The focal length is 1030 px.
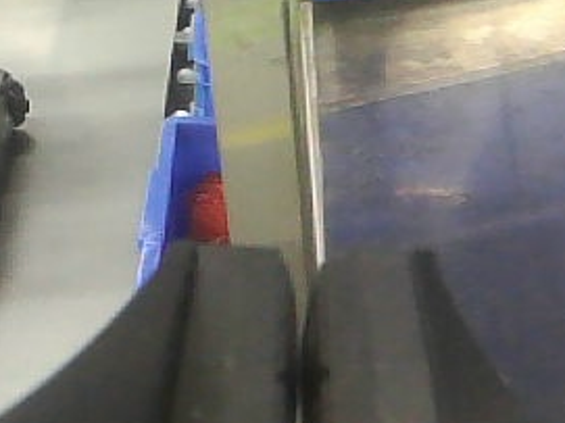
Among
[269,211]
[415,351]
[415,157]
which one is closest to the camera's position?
[415,351]

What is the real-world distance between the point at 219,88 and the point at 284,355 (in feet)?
1.664

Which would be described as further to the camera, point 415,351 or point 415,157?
point 415,157

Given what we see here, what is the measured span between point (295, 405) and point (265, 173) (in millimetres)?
442

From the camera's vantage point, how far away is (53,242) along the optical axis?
180.8 cm

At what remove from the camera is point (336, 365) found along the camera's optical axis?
9.2 cm

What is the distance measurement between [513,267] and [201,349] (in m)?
0.273

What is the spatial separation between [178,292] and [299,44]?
46.4 cm

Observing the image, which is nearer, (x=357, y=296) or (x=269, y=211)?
(x=357, y=296)

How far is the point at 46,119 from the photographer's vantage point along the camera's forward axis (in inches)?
87.63

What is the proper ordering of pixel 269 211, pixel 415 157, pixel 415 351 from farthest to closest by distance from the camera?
pixel 269 211
pixel 415 157
pixel 415 351

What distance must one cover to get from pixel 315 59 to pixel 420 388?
43.6cm

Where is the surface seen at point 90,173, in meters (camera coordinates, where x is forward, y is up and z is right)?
(2.009, 0.073, -0.374)

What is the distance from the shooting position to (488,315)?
0.335 meters

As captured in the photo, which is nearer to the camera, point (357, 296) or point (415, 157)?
point (357, 296)

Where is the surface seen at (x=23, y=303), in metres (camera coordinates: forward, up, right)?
(1.666, -0.143, -0.410)

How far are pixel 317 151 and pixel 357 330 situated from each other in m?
0.342

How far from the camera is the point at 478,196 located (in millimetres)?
393

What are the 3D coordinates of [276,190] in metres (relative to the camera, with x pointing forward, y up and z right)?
(0.525, 0.011, -0.003)

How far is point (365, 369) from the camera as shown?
0.299 ft

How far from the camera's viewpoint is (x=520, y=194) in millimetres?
393

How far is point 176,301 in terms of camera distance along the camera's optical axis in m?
0.101

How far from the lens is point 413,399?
0.287ft
